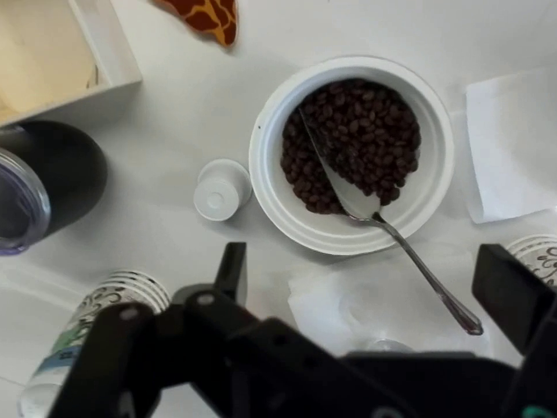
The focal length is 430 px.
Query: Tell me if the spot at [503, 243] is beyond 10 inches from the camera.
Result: Yes.
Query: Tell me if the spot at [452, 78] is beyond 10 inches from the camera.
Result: Yes.
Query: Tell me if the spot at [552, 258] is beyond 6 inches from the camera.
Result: Yes.
